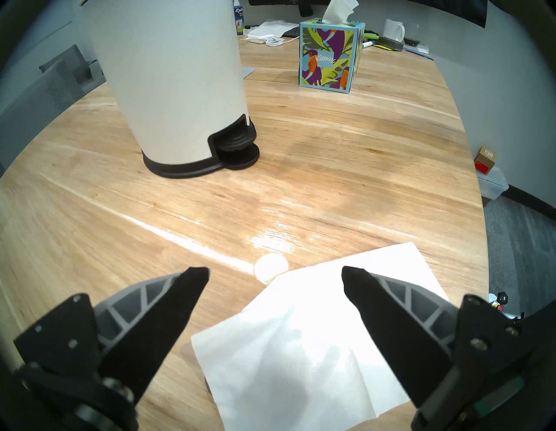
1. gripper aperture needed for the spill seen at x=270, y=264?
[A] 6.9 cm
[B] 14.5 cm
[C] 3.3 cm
[C]
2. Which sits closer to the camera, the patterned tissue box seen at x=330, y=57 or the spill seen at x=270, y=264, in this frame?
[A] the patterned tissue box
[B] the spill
[B]
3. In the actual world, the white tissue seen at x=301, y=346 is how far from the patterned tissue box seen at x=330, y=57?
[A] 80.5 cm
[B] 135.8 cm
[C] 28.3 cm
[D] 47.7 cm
[D]
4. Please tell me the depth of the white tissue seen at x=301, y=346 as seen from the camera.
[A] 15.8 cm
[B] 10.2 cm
[A]
